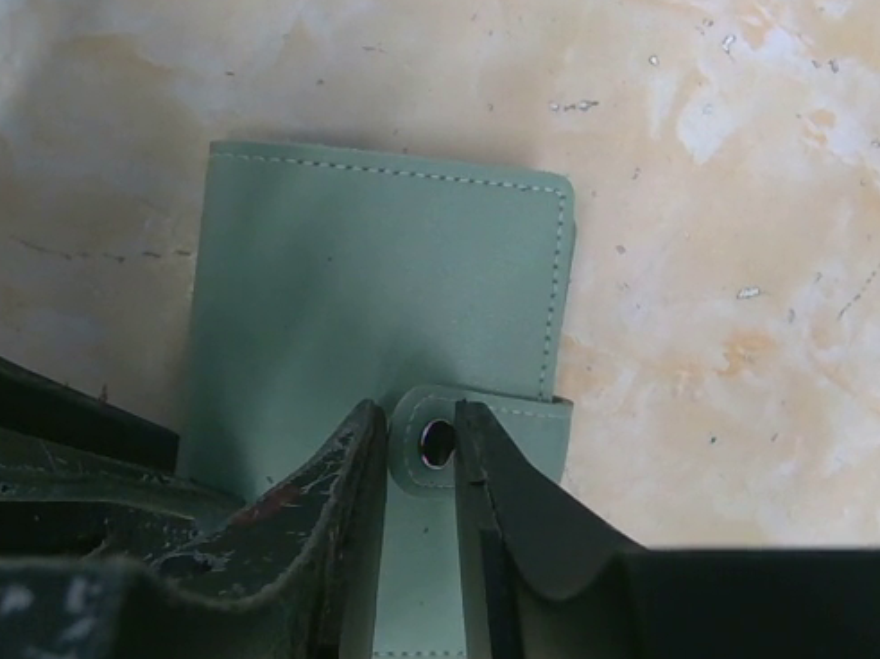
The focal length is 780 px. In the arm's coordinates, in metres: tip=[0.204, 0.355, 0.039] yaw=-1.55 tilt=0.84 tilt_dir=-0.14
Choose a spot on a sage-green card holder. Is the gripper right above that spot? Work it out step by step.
Sage-green card holder: at (382, 271)
Spot straight below the gripper: (420, 412)
Gap right in the image ≈ -0.007 m
Gap up in the image ≈ 0.027 m
Image right, in the arm's axes = (cos(yaw), sin(yaw)) = (cos(-1.55), sin(-1.55)) = (0.021, -1.000)
Image up, in the arm's axes = (-sin(yaw), cos(yaw)) = (1.000, 0.021)
Move = gap right × image right + gap up × image up = -0.007 × (0.021, -1.000) + 0.027 × (1.000, 0.021) = (0.027, 0.008) m
Target = tip + move = (0.204, 0.355) + (0.027, 0.008) = (0.231, 0.363) m
Length of the move = √(0.027² + 0.008²) = 0.028 m
Lined up (within 0.02 m)? 0.028 ≥ 0.02, so no
